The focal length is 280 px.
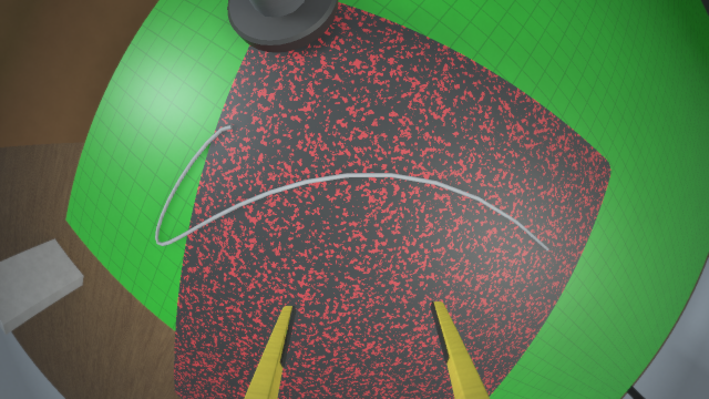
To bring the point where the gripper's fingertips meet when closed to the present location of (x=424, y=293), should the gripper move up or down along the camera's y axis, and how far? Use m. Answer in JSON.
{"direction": "down", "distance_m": 0.034}

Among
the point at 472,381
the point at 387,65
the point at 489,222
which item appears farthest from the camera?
the point at 489,222

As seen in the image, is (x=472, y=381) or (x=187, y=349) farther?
(x=187, y=349)

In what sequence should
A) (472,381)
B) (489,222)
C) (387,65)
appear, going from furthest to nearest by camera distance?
1. (489,222)
2. (387,65)
3. (472,381)

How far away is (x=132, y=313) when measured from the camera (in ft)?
3.787

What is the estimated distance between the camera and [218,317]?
0.763ft

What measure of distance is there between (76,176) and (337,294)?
325mm

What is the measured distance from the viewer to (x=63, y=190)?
3.318 feet

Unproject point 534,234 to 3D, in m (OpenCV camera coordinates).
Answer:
(0.175, 0.034, 0.227)

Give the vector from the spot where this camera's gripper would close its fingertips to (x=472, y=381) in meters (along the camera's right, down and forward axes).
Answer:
(0.037, 0.014, -0.044)

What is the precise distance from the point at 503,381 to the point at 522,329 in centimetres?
8.8

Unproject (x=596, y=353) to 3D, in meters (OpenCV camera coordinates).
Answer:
(0.391, 0.248, 0.272)

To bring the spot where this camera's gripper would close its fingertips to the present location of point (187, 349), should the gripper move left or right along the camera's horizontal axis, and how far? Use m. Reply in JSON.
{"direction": "left", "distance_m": 0.193}

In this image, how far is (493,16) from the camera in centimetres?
19.1

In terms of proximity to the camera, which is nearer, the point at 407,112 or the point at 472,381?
the point at 472,381

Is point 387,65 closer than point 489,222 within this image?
Yes

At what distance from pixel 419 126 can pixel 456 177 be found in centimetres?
5.2

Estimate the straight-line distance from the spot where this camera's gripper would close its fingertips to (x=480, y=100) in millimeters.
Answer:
188

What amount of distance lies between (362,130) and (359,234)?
8.2 centimetres

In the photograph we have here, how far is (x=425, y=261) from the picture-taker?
22.7cm

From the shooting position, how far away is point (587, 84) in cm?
20.2

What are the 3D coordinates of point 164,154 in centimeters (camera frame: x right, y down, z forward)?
(-17.0, -4.0, 20.4)

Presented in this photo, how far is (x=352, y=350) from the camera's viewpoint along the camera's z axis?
0.242 metres

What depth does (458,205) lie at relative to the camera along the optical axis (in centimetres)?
22.0

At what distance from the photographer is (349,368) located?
0.809 ft

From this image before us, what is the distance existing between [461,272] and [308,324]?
0.485 ft

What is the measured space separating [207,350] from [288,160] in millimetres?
227
